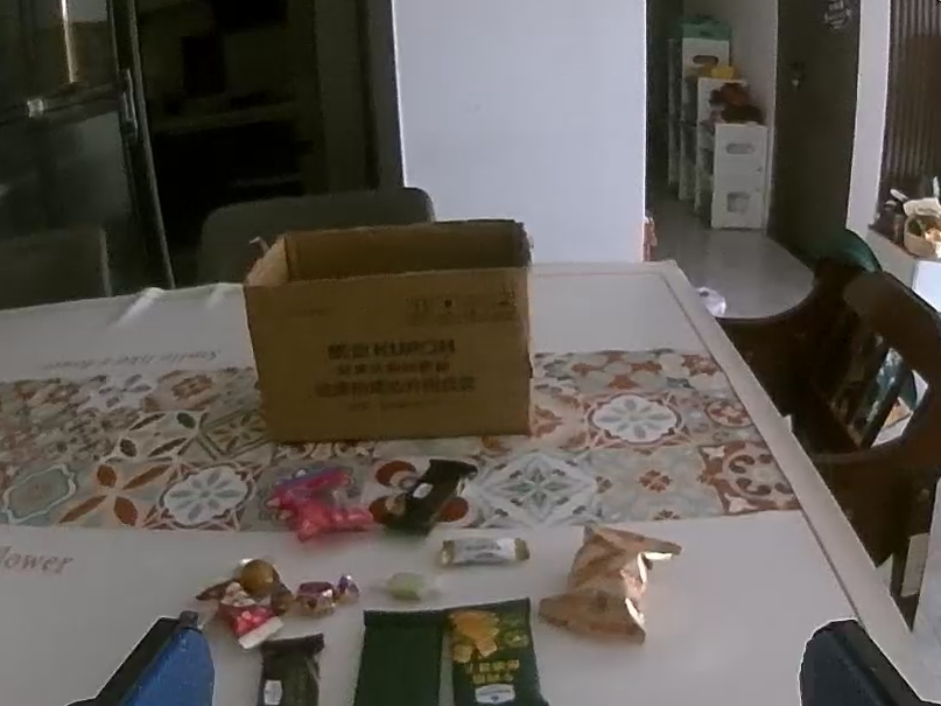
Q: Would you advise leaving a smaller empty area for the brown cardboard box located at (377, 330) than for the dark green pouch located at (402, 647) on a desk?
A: No
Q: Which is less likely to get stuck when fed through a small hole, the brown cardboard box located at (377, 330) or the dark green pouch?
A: The dark green pouch
